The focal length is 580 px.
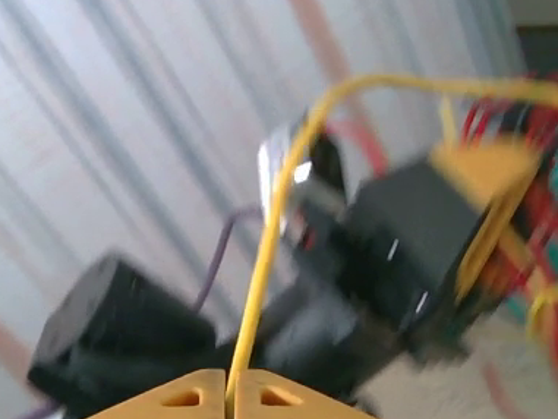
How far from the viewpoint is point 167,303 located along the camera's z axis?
0.25 m

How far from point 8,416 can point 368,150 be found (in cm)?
56.8

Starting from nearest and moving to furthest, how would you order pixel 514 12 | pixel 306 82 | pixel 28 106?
pixel 28 106, pixel 306 82, pixel 514 12

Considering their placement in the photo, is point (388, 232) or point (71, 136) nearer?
point (388, 232)

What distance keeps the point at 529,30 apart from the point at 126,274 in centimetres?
299.7

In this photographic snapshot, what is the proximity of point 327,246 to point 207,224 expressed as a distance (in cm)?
49.0

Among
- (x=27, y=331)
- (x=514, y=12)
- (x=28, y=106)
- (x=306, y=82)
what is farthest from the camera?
(x=514, y=12)

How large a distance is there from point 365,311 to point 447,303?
0.03 m

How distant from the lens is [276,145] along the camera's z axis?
306mm

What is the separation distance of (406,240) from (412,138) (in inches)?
25.28

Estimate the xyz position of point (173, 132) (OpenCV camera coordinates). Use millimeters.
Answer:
(-124, -90, 665)

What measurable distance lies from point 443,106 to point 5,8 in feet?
1.98

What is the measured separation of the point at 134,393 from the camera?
237 millimetres

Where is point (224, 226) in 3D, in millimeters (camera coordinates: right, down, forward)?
(-69, 21, 729)

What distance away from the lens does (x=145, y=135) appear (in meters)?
0.65

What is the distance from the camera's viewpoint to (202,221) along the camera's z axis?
712mm

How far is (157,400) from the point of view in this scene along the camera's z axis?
0.262ft

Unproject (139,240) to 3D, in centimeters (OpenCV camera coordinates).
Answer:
(-16.6, 3.7, 67.6)

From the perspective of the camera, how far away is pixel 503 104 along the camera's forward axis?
0.861 feet

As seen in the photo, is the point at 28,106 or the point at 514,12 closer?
the point at 28,106

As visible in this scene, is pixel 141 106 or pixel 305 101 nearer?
pixel 141 106

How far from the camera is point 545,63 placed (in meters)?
2.52

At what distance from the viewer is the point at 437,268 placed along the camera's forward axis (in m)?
0.23
